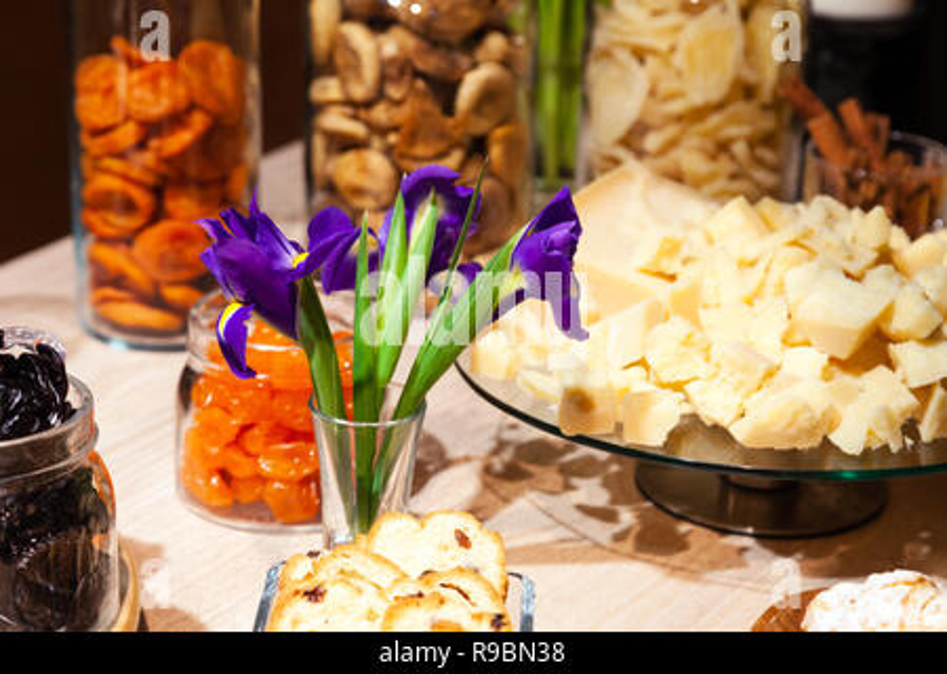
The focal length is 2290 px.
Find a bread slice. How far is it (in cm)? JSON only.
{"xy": [440, 544], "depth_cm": 92.1}
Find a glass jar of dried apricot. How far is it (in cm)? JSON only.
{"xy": [249, 428], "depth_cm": 104.5}
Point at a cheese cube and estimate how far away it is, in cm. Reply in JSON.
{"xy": [786, 418], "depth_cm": 98.3}
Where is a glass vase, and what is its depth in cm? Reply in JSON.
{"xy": [365, 468], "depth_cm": 97.9}
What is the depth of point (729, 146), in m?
1.29
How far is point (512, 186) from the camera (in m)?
1.27
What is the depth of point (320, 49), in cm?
125.6
